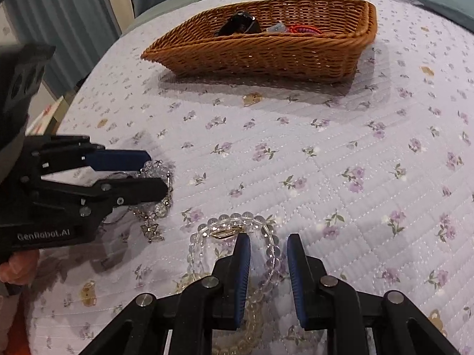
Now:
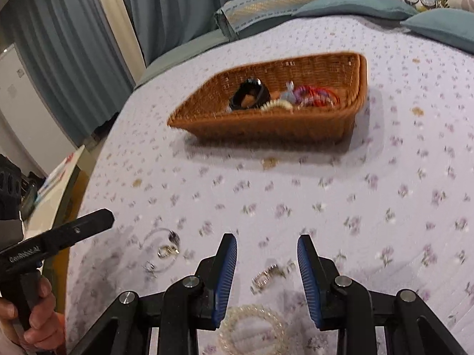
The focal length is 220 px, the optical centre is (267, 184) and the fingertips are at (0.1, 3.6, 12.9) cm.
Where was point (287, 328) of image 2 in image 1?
[261, 310]
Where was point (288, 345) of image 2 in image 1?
[261, 334]
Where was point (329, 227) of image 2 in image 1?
[323, 177]
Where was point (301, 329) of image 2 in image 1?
[280, 313]
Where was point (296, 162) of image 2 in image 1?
[285, 99]
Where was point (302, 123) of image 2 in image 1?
[296, 51]
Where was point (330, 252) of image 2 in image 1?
[323, 210]
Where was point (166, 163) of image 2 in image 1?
[135, 101]
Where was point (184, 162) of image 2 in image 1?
[155, 98]
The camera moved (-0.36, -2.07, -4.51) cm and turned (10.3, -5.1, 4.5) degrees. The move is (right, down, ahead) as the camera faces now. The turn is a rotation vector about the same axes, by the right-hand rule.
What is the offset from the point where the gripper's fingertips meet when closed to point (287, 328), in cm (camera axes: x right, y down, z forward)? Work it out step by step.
Same point in image 1: (261, 310)
Lens distortion: too large to triangulate
Estimated depth ~ 13.4 cm
Right of the camera ~ 1.5 cm
Down from the camera ~ 10.5 cm
Offset = (right, down, depth) - fingertips = (1.5, 10.5, 13.4) - (0.1, 3.6, 12.9) = (1.4, 6.9, 0.5) cm
Would the fingertips close on that exact spot? no
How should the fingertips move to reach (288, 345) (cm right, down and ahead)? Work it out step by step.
Same point in image 1: (261, 334)
Lens distortion: too large to triangulate
Estimated depth ~ 12.4 cm
Right of the camera ~ 1.4 cm
Down from the camera ~ 11.4 cm
Offset = (right, down, depth) - fingertips = (1.4, 11.4, 12.4) - (0.1, 3.6, 12.9) = (1.3, 7.8, -0.5) cm
Would the fingertips close on that exact spot? no
